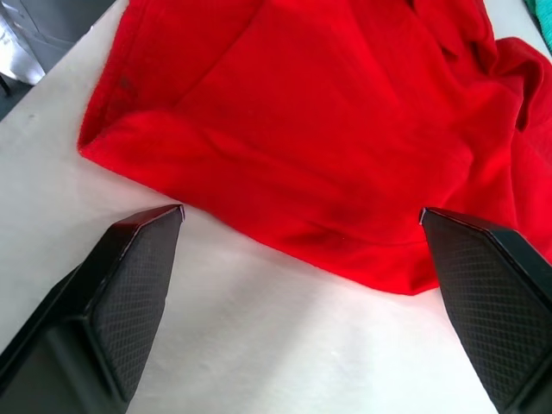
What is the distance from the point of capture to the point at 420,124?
0.165 m

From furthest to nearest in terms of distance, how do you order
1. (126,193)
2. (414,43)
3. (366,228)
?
(414,43)
(366,228)
(126,193)

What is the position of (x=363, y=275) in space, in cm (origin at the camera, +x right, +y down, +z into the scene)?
(3.3, 2.7, 12.9)

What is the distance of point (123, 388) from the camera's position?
6.4 centimetres

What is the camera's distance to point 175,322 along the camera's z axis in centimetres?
9.3

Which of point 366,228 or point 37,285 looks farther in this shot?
point 366,228

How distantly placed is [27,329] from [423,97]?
18.3 centimetres

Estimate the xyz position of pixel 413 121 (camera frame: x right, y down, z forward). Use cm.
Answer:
(6.7, -4.0, 16.3)

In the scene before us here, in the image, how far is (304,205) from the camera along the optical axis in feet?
0.397

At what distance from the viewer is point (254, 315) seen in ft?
0.349

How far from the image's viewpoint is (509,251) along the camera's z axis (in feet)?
0.213

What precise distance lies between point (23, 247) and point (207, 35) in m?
0.085

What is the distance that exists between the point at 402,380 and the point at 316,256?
5.9 cm

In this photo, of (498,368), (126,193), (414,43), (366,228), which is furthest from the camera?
(414,43)

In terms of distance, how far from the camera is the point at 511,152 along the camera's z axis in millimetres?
190

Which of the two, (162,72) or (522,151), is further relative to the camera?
(522,151)

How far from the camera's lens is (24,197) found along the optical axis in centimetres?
8.4

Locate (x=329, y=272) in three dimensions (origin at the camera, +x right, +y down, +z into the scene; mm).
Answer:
(20, 25, 125)

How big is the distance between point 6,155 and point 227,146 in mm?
58

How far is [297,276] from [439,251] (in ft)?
0.155

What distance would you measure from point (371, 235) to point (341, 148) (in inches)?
1.41

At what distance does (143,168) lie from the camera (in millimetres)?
97

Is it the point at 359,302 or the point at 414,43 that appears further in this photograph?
the point at 414,43
